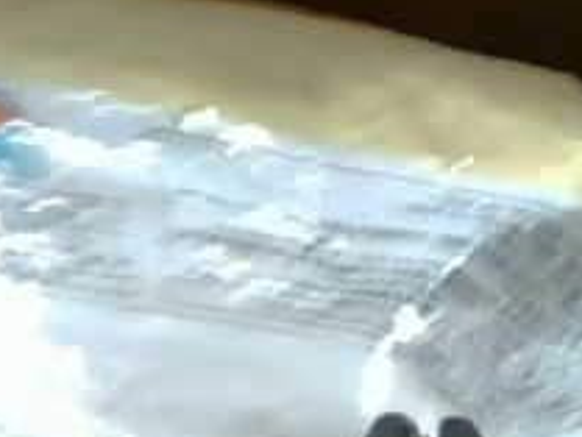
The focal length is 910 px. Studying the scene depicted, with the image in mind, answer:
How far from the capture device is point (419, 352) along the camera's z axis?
136 millimetres

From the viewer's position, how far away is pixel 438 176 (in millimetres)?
116

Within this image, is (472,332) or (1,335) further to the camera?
(1,335)

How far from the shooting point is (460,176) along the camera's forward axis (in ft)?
0.38

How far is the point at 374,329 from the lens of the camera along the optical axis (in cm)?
13.8

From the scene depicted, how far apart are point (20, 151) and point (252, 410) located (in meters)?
0.06

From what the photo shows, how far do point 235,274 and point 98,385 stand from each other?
0.155 ft

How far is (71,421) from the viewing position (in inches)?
7.34

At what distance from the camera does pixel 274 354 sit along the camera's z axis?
0.15m

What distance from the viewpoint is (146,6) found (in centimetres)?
13.4

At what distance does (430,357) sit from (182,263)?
0.137 ft

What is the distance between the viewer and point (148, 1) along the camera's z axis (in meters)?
0.13

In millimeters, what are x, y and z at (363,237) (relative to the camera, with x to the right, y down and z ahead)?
(11, 3, 128)

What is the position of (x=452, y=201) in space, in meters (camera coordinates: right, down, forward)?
(0.022, -0.002, 0.118)

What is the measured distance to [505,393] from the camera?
5.11 inches

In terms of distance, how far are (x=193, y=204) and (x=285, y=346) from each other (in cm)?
2.8

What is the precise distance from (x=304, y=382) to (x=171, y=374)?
0.087 ft

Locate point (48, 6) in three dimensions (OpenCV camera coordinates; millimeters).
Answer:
(-35, -32, 138)
